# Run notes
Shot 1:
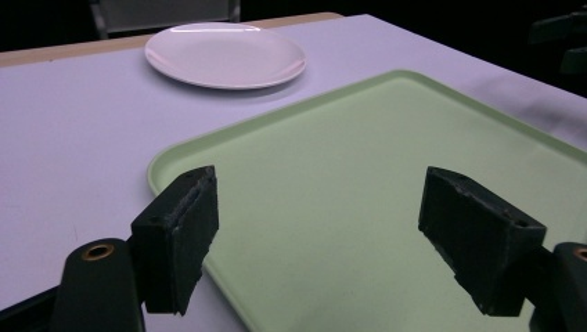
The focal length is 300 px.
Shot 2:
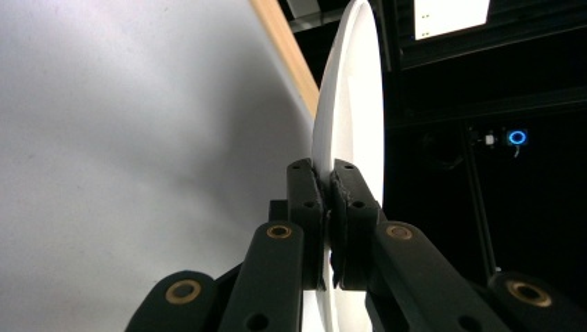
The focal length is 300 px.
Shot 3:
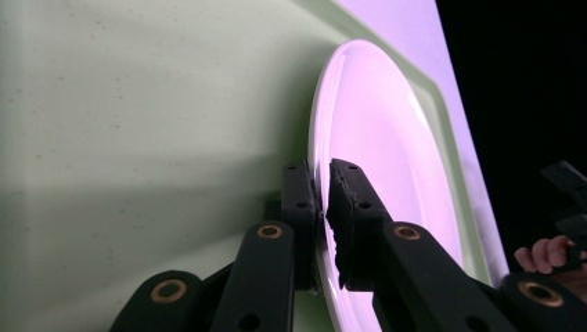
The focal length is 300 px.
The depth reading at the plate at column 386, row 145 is 0.208 m.
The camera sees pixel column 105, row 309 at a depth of 0.072 m.
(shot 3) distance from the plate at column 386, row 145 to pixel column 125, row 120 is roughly 0.167 m
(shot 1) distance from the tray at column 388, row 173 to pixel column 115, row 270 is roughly 0.246 m
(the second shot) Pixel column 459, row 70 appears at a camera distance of 1.386 m.
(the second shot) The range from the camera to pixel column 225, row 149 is 0.155 m.
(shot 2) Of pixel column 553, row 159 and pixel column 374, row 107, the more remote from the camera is pixel column 553, row 159.
